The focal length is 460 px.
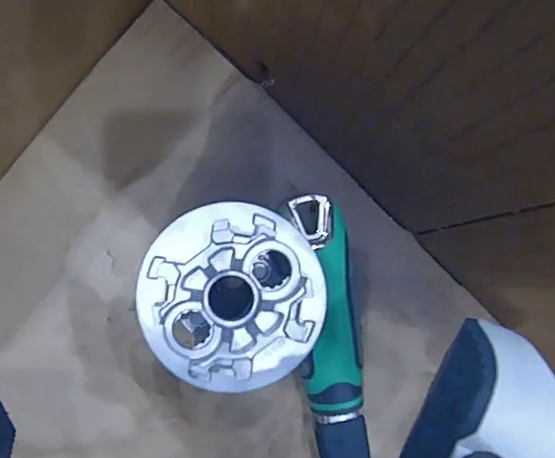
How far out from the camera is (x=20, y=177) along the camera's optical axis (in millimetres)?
189

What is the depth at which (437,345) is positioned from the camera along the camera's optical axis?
0.204m

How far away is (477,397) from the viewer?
0.265ft

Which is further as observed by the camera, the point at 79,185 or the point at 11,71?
the point at 79,185

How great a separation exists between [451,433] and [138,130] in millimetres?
166

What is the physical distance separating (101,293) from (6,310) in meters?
0.041

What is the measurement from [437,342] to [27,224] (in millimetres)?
184

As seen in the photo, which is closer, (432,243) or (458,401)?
(458,401)

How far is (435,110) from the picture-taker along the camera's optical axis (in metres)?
0.125

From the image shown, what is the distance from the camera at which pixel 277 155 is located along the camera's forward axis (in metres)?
0.203

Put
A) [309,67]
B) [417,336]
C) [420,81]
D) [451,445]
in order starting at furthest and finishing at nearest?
[417,336] > [309,67] > [420,81] > [451,445]

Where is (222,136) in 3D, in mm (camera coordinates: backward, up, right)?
(-201, 36, -25)

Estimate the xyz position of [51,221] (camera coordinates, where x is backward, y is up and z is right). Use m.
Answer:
(-0.190, 0.002, -0.096)

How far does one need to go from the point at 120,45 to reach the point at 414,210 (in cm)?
13.6

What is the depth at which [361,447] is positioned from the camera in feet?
0.576

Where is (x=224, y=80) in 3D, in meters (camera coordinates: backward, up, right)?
(-0.203, 0.060, -0.024)

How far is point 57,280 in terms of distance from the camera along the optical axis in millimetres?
188

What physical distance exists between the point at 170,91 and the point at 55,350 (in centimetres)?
12.0

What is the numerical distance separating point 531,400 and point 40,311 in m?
0.181

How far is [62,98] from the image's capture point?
18.8 centimetres

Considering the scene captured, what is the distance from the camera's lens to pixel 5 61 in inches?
5.58

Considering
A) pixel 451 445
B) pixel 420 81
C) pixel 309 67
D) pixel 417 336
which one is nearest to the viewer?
pixel 451 445
